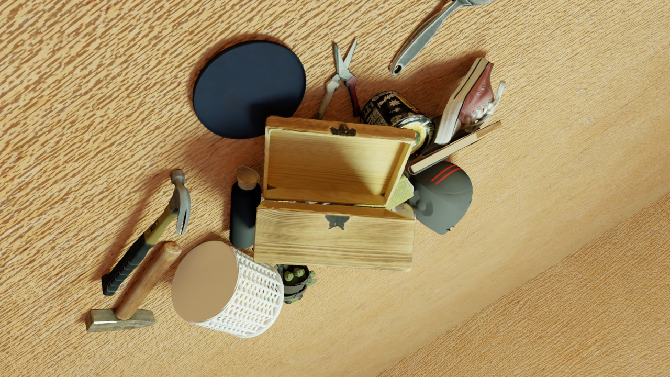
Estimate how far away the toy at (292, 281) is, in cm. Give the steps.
Edges: (278, 273), (315, 273)
Actual span across the line of sight: about 10.4 cm
Span in pixels = 315 - 278 = 37 px
Focal length: about 480 px
Distance = focal length * actual span / span in pixels = 480 * 10.4 / 37 = 134.9 cm
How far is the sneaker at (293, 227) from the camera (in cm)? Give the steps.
Edges: (255, 231), (344, 231)
Actual span across the line of sight: about 21.3 cm
Span in pixels = 344 - 255 = 89 px
Distance = focal length * actual span / span in pixels = 480 * 21.3 / 89 = 114.9 cm
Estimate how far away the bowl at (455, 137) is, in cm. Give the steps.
Edges: (420, 151), (478, 125)
Actual span across the line of sight: about 14.5 cm
Span in pixels = sqrt((478 - 420)^2 + (151 - 125)^2) = 64 px
Distance = focal length * actual span / span in pixels = 480 * 14.5 / 64 = 108.8 cm
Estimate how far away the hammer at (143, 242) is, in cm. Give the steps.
Edges: (184, 174), (104, 294)
Actual span across the line of sight: about 28.3 cm
Span in pixels = sqrt((184 - 104)^2 + (294 - 174)^2) = 144 px
Distance = focal length * actual span / span in pixels = 480 * 28.3 / 144 = 94.3 cm
